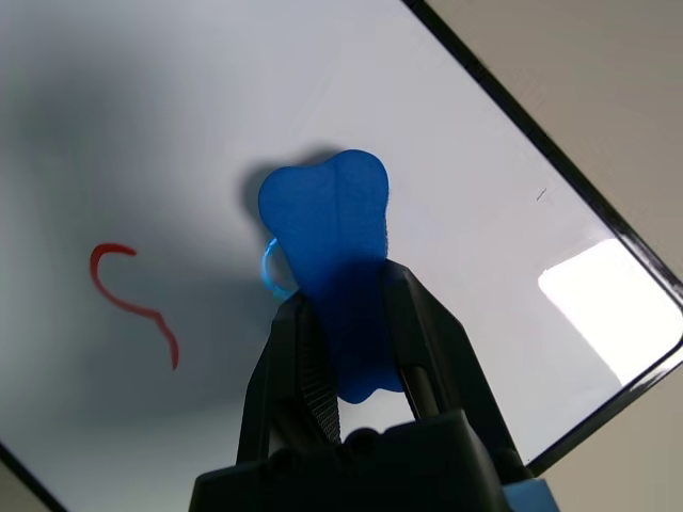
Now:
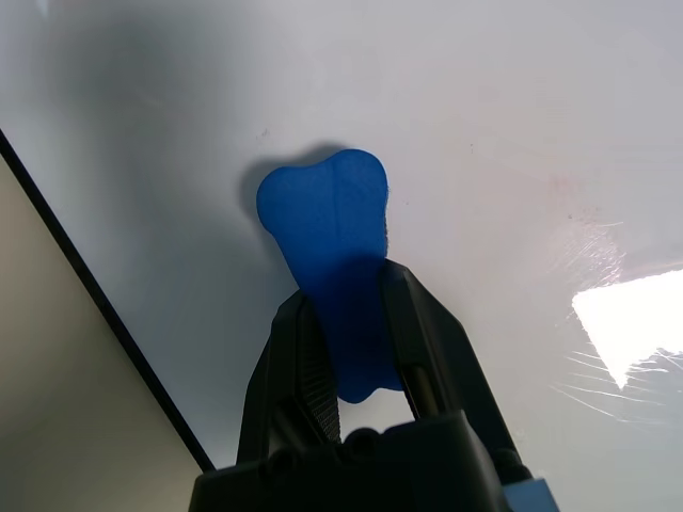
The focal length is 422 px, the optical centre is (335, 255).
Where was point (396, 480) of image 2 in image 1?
on the gripper
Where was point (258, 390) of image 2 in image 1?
on the gripper
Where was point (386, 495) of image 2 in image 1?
on the gripper
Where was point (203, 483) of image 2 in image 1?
on the gripper
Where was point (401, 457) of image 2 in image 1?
on the gripper
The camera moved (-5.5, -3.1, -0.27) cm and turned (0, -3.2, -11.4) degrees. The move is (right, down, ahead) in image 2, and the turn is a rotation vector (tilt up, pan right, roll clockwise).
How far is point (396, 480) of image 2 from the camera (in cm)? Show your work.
Match in image 1: it moves with the camera, so can't triangulate
Estimated depth ~ 6.0 cm
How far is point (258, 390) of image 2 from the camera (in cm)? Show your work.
Match in image 1: it moves with the camera, so can't triangulate
Estimated depth ~ 9.7 cm
